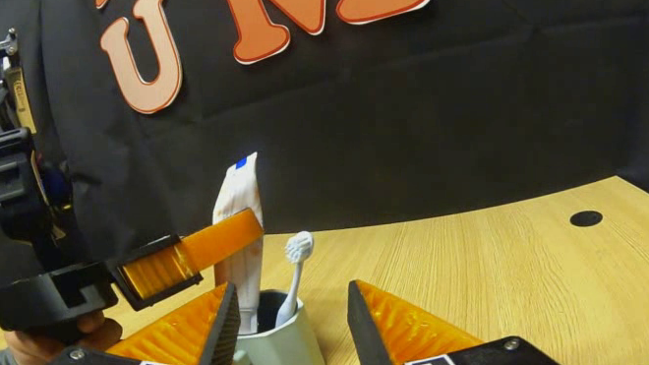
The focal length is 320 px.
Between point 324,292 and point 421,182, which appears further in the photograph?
point 421,182

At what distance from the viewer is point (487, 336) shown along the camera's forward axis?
0.766 feet

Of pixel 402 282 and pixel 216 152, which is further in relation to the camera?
pixel 216 152

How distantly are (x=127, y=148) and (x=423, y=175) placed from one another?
660mm

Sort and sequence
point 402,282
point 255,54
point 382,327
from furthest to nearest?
point 255,54 → point 402,282 → point 382,327

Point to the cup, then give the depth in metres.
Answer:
(281, 353), 0.217 metres

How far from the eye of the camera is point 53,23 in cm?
52.8

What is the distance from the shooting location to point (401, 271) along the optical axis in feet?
1.347

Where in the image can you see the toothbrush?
[296, 272]

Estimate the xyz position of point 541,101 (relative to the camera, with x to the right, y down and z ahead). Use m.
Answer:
(0.343, -0.127, 0.390)

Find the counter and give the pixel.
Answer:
(536, 289)

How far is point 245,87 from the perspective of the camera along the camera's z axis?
534mm

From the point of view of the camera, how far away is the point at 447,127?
1.527 feet

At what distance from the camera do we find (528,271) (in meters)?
0.303

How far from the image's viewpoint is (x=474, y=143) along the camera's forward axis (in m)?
0.463

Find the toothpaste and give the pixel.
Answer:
(245, 189)

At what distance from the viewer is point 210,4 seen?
1.522 feet

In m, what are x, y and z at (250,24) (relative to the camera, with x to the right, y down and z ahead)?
(-0.121, -0.305, 0.464)

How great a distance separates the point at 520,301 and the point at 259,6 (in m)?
0.596

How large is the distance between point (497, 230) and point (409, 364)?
421mm

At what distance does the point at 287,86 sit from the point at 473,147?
1.085 feet
